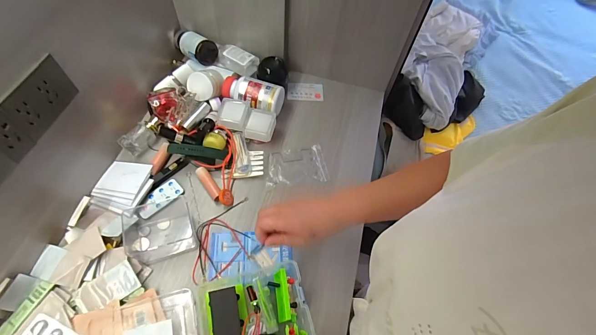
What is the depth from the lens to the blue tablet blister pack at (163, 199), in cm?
56.9
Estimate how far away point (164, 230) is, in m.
0.52
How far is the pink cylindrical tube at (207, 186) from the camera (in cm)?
58.6
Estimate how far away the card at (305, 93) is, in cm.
72.9
